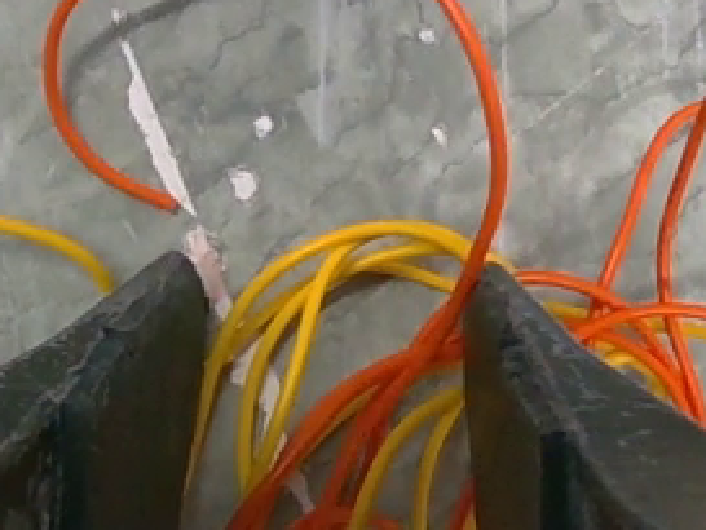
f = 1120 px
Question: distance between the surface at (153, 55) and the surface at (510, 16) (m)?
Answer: 0.055 m.

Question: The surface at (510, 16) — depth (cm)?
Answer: 17.0 cm.

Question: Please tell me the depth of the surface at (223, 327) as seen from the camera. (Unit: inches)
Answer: 6.2 in.

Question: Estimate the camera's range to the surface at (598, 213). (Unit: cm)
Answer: 17.5 cm.

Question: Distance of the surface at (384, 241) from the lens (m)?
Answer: 0.163 m.

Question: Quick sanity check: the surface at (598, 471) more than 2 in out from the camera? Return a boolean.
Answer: True

